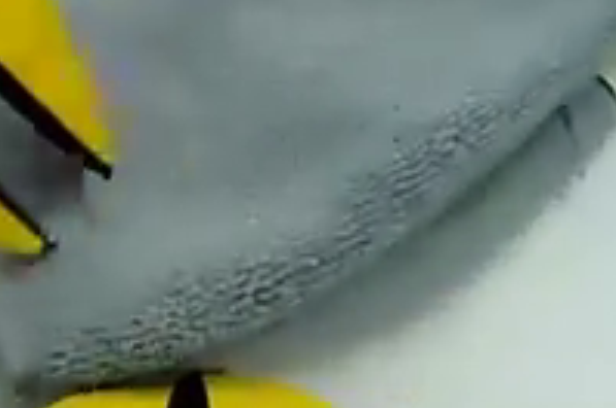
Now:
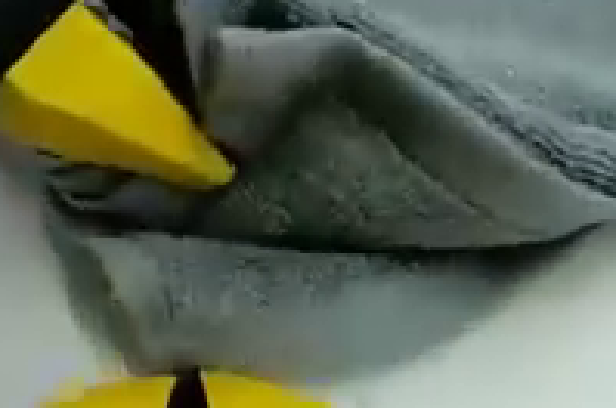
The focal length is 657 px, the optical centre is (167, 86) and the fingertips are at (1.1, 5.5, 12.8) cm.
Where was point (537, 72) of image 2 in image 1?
[410, 43]
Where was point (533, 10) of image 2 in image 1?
out of view
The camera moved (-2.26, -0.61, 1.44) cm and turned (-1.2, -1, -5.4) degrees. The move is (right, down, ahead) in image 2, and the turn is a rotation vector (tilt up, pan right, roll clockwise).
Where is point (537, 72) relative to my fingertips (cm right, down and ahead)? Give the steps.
Match in image 1: (410, 43)
Lens distortion: too large to triangulate
Depth by eye ≈ 13.7 cm
Right of the camera ≈ 8.7 cm
Down from the camera ≈ -0.3 cm
From the fingertips = (right, down, depth) - fingertips = (8.7, -0.3, 13.7) - (1.1, 5.5, 12.8) = (7.6, -5.8, 0.9) cm
Would the fingertips close on that exact spot? no
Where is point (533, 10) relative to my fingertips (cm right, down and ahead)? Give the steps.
Match in image 1: out of view, so can't triangulate
Depth by eye ≈ 15.2 cm
Right of the camera ≈ 9.6 cm
Down from the camera ≈ -2.0 cm
From the fingertips = (right, down, depth) - fingertips = (9.6, -2.0, 15.2) - (1.1, 5.5, 12.8) = (8.5, -7.5, 2.4) cm
Would the fingertips close on that exact spot? no
